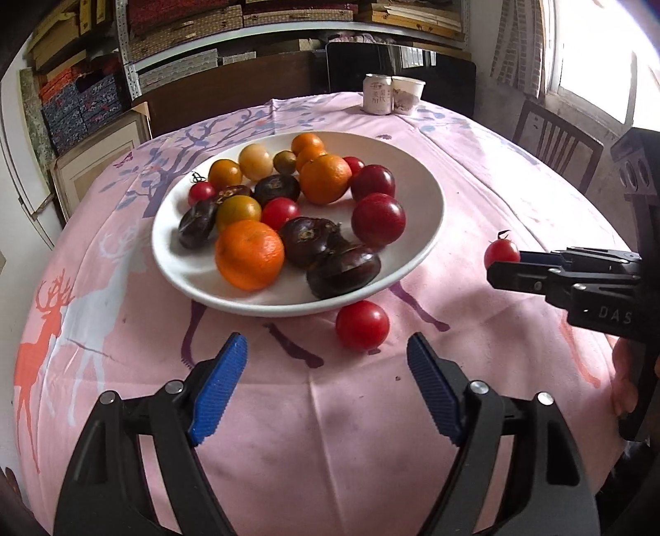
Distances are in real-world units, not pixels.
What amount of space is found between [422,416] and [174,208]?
25.8 centimetres

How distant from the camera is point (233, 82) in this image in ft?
2.820

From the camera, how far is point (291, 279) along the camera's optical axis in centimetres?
17.0

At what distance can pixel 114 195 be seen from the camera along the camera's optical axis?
0.299 meters

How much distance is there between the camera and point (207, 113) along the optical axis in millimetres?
910

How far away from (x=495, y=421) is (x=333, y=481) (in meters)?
0.088

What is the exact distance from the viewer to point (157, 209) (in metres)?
0.257

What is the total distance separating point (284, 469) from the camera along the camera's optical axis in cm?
10.0

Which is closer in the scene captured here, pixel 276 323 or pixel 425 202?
pixel 276 323

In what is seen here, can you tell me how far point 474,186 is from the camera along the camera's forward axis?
0.262 metres

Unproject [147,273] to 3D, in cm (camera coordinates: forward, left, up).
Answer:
(19.0, 16.4, -0.1)

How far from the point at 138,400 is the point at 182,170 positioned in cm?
36.0

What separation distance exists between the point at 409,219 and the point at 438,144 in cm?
24.5

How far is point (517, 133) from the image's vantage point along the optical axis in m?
0.633

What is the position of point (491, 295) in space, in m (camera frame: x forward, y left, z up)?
(0.163, -0.125, -0.018)

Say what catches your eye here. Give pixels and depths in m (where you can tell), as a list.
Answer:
- wooden chair (553, 140)
- white plate (417, 177): 0.220 m
- drink can (378, 94): 0.423 m
- stem (503, 233)
- paper cup (407, 95): 0.423 m

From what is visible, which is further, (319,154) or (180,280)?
(319,154)

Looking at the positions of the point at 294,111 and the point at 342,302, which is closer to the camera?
the point at 342,302
